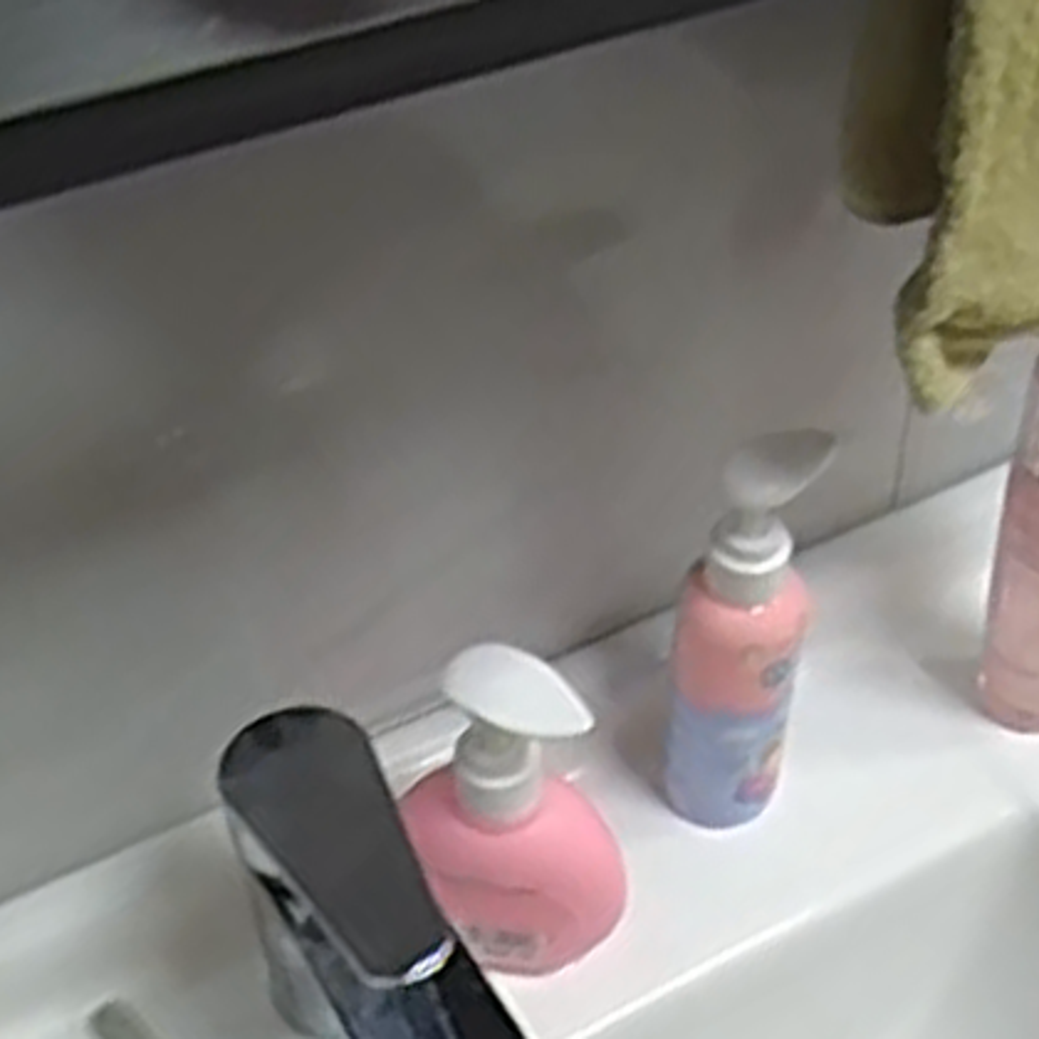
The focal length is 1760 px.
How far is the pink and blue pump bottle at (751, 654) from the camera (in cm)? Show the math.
Endpoints: (776, 432), (703, 828)
Real span: about 13.3 cm
Span in the image = sqrt((776 - 703)^2 + (828 - 432)^2) = 403 px
Depth = focal length * real span / span in the image = 1760 * 13.3 / 403 = 58.1 cm
